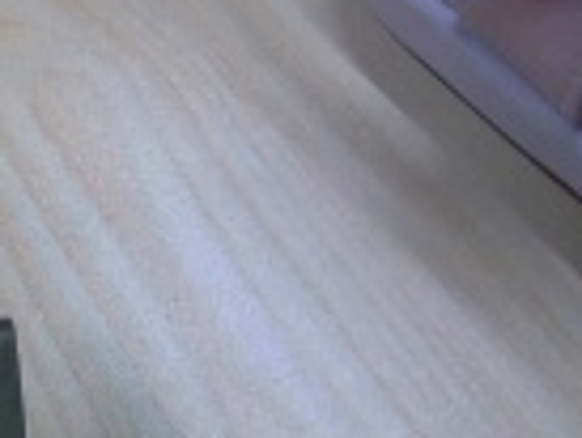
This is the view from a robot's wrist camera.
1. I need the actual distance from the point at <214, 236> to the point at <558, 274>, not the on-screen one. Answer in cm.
4.4 cm.
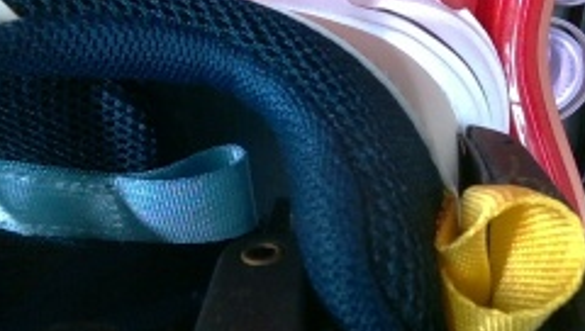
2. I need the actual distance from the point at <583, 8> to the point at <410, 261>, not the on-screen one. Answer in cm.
28.4 cm.
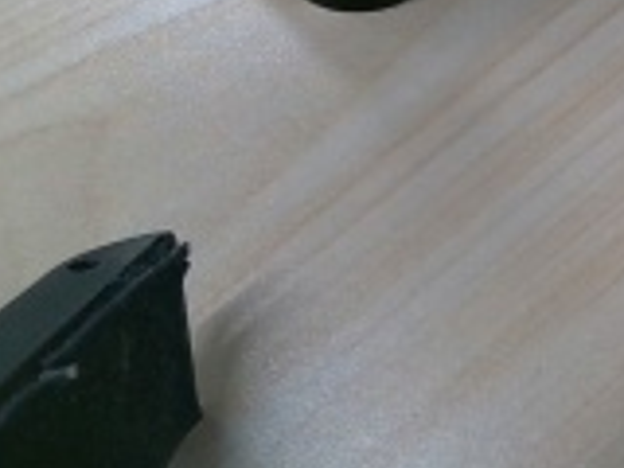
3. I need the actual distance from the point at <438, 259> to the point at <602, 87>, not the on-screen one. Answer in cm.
3.5 cm.
